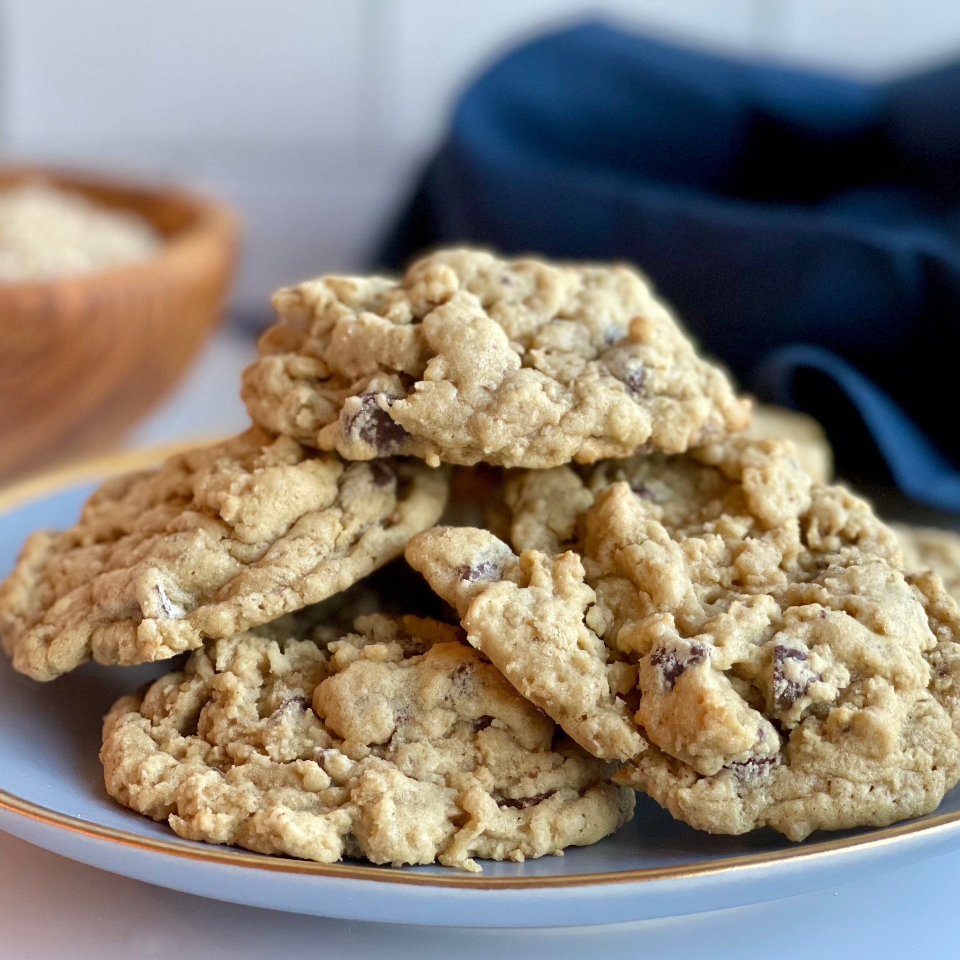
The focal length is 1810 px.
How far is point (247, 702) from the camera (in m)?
0.275
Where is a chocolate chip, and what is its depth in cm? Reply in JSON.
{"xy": [789, 684], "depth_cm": 26.1}
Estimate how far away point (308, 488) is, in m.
0.285
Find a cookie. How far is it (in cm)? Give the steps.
Pixel: (358, 753)
Edges: (105, 726), (631, 795)
Apparent span = sqrt((631 - 105)**2 + (795 - 726)**2) = 531 px
True span ~ 7.8 cm
Depth = focal length * true span / apparent span = 1810 * 7.8 / 531 = 26.6 cm
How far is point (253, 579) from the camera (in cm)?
27.5
